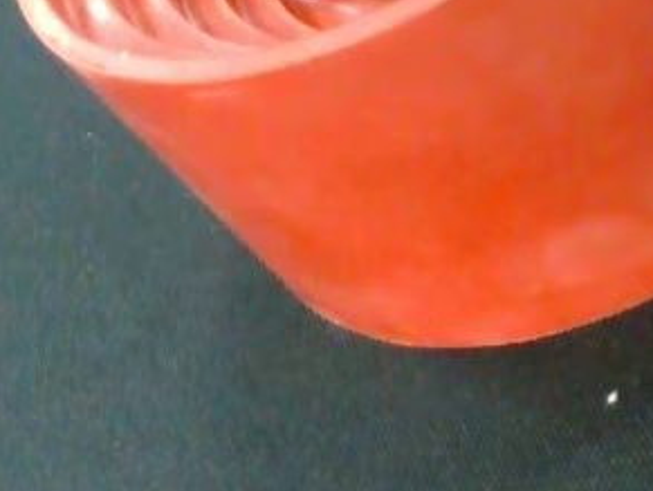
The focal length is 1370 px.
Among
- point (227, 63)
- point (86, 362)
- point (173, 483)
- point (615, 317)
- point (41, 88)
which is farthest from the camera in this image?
point (41, 88)

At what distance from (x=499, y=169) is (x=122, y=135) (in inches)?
3.99

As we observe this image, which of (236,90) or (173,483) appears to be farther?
(173,483)

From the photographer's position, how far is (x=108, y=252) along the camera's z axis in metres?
0.204

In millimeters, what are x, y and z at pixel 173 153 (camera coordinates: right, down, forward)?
(-16, -10, 149)

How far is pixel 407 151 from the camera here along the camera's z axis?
0.426 feet

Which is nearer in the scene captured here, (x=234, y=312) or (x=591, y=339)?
(x=591, y=339)

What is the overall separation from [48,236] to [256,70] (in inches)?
3.85

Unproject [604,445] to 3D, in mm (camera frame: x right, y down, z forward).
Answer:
(29, 21, 142)

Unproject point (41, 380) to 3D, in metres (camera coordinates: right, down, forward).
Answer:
(-0.040, 0.019, 0.194)

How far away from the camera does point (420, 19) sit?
117 millimetres

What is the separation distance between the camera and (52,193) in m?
0.220

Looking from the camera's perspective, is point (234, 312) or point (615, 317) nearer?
point (615, 317)

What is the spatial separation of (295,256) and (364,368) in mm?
19

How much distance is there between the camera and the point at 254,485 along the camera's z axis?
0.163 meters

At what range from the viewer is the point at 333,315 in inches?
6.59

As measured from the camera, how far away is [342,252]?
0.148m

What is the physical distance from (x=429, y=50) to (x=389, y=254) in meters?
0.031

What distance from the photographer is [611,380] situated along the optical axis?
14.6 cm

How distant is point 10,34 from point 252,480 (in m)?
0.125

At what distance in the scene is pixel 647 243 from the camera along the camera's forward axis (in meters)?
0.141

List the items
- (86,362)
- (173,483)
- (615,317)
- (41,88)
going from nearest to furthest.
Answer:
(615,317), (173,483), (86,362), (41,88)

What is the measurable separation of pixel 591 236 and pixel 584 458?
0.023 m
